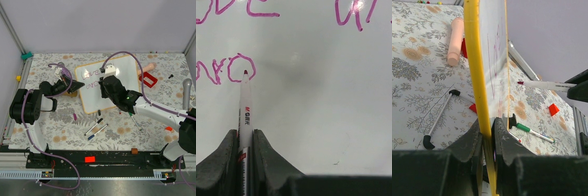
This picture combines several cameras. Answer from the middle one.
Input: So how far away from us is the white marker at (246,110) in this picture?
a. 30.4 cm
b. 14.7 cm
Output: b
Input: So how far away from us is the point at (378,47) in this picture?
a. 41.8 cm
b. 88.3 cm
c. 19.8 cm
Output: c
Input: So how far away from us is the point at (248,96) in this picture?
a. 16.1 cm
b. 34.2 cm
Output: a
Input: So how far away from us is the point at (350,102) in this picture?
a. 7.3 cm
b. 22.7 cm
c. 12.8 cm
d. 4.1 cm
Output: b
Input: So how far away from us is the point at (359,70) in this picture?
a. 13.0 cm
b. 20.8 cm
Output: b
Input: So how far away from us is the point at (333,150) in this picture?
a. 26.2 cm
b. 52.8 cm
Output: a
